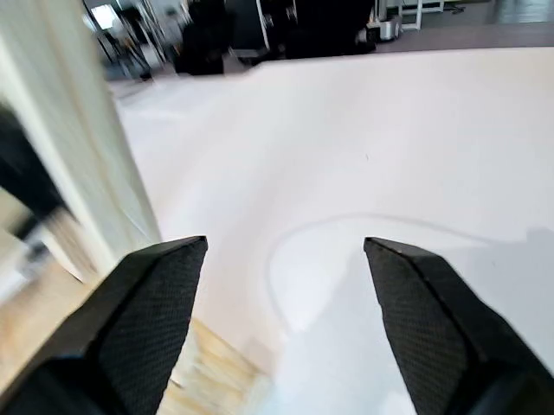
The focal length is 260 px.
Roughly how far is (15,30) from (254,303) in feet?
0.615

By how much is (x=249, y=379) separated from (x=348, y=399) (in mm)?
61

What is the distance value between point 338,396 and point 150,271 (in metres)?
0.133

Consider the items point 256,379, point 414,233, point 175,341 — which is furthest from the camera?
point 414,233

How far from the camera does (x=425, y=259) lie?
0.070 m

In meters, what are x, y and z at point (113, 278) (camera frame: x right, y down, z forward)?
(-0.041, 0.013, 0.064)

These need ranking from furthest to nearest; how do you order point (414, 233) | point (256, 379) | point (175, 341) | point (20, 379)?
point (414, 233), point (256, 379), point (175, 341), point (20, 379)

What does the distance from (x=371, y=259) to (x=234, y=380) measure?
12.8 cm

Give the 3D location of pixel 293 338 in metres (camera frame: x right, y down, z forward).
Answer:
(0.008, 0.078, 0.180)

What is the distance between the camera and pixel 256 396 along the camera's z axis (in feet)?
0.519

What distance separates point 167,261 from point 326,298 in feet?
0.477

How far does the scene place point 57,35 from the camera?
0.073m

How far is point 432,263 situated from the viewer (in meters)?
0.068

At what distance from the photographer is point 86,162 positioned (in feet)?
0.299

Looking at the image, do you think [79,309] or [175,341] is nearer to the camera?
[79,309]

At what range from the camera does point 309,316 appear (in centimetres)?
18.9

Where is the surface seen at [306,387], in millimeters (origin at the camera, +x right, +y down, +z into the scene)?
(14, 95, 155)

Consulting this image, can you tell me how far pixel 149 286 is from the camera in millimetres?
64

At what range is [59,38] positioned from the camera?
0.074 metres

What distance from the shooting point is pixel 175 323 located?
0.077 m

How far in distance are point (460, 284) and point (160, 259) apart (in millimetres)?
75

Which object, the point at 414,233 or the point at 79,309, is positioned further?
the point at 414,233
